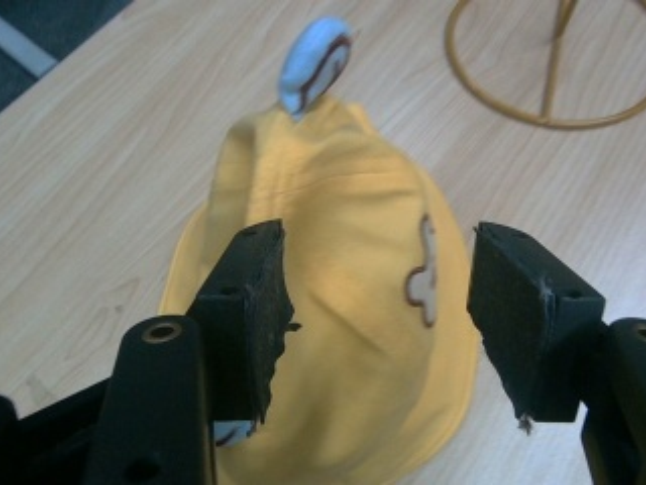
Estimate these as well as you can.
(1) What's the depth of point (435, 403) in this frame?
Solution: 21.5 centimetres
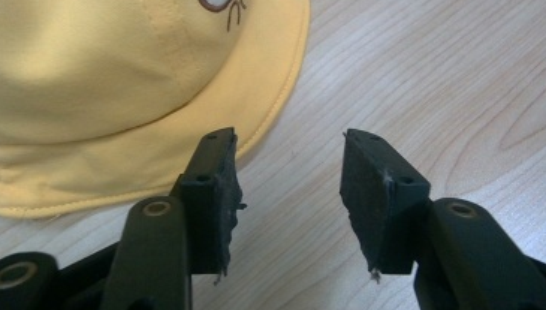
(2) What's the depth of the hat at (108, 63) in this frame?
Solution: 10.8 centimetres
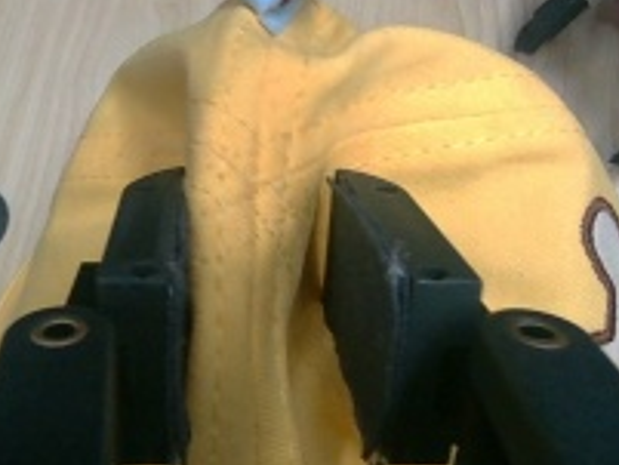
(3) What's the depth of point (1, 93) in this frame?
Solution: 43.2 centimetres
